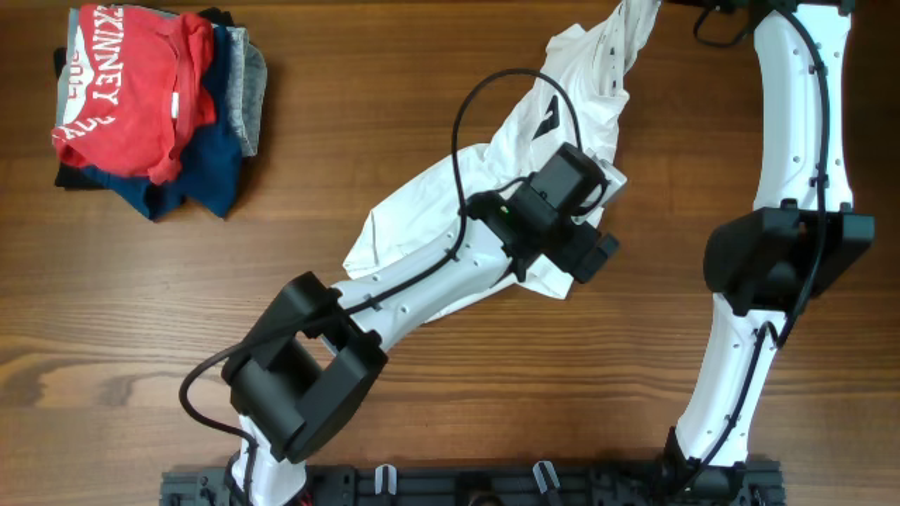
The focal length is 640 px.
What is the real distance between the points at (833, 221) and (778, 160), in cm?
7.0
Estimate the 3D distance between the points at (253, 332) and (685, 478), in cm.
48.0
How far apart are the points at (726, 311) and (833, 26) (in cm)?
26.1
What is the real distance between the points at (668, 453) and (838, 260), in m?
0.305
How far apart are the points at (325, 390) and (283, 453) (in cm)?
7.0
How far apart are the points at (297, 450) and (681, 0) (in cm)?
60.9
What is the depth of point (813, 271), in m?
0.550
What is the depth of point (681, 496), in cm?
69.2
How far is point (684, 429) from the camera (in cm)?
69.3
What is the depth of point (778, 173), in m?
0.534
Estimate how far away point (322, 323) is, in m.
0.490
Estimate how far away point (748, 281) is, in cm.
57.3
